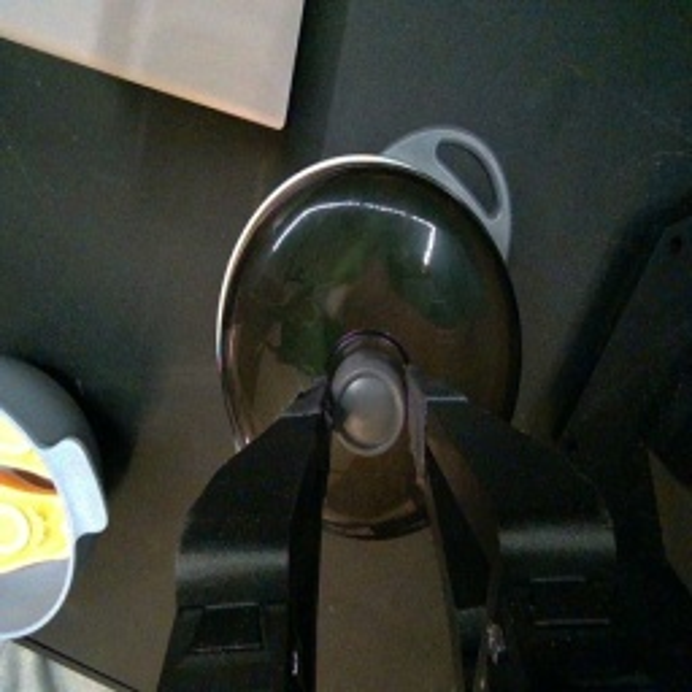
Operator: Estimate the camera's range to point column 650, row 279. Use centimetres. Number only.
Robot: 19.7
Operator: Estimate the camera's range to the silver-grey loop handle at column 447, row 168. Use centimetres. Number only.
Robot: 20.9
Operator: Estimate the camera's range to point column 544, row 39. Use centimetres. Number only.
Robot: 19.1
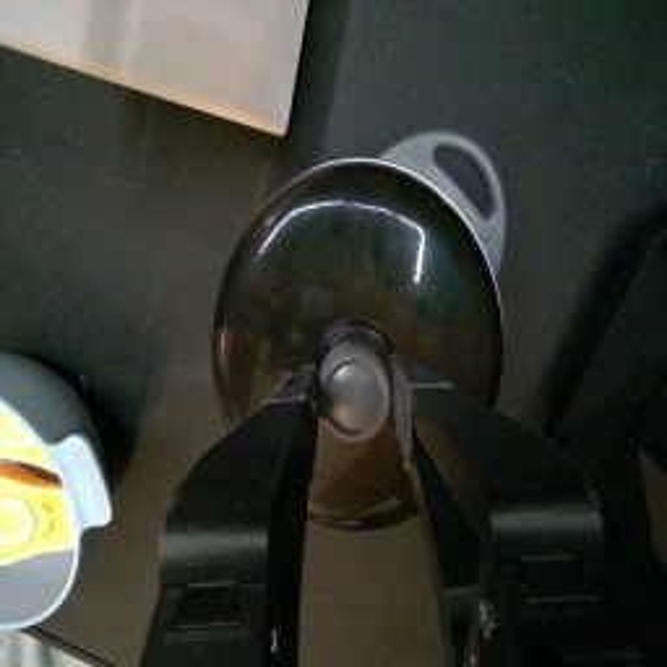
Operator: Estimate the camera's range to the pot at column 449, row 173. Use centimetres. Number only.
Robot: 20.8
Operator: Estimate the camera's range to point column 519, row 53. Use centimetres. Number only.
Robot: 19.1
Operator: Estimate the camera's range to point column 222, row 587. Use centimetres. Number only.
Robot: 7.2
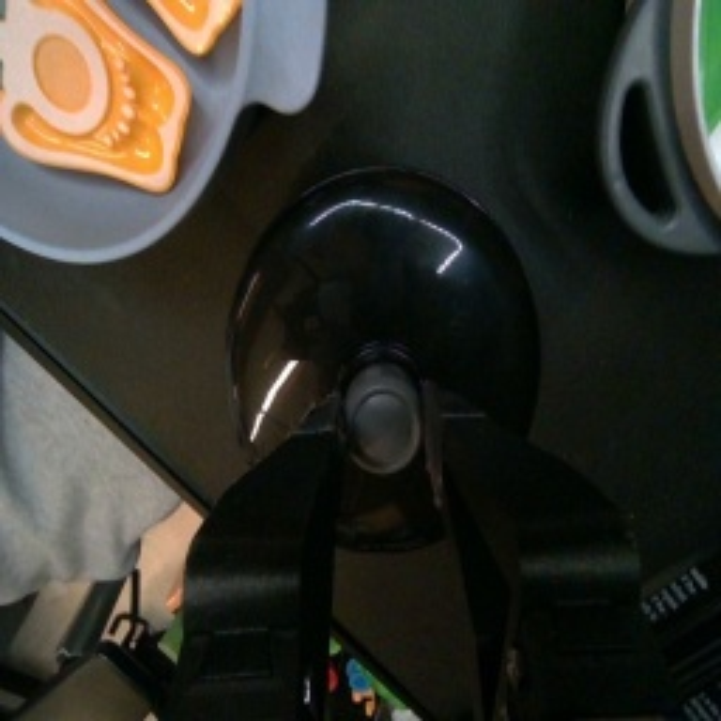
Operator: Estimate the camera's range to point column 102, row 40. Use centimetres. Number only.
Robot: 14.7
Operator: Estimate the camera's range to the dark glossy round lid at column 339, row 268. Use centimetres. Number only.
Robot: 13.9
Operator: Estimate the camera's range to point column 361, row 201. Use centimetres. Number only.
Robot: 13.5
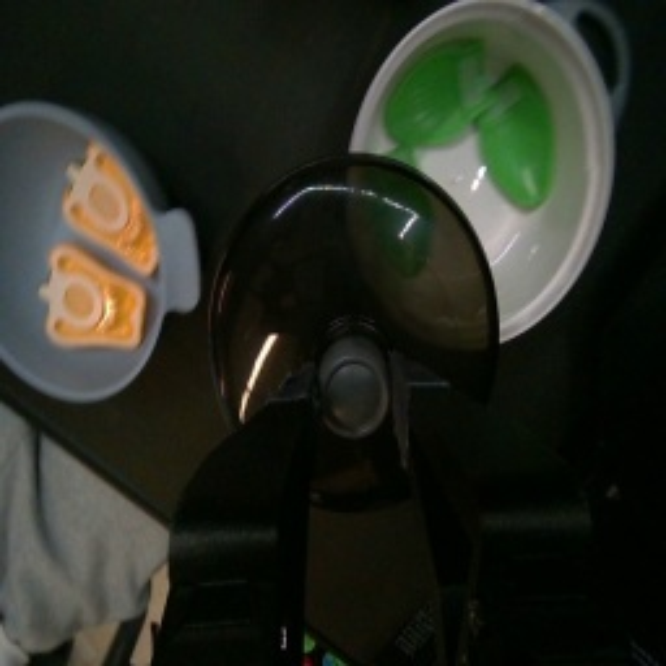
Operator: Estimate the camera's range to point column 388, row 118. Use centimetres. Number only.
Robot: 23.4
Operator: Estimate the camera's range to the pot lid at column 310, row 261. Use centimetres. Number only.
Robot: 14.2
Operator: Estimate the camera's range to point column 131, row 274. Use centimetres. Number only.
Robot: 27.1
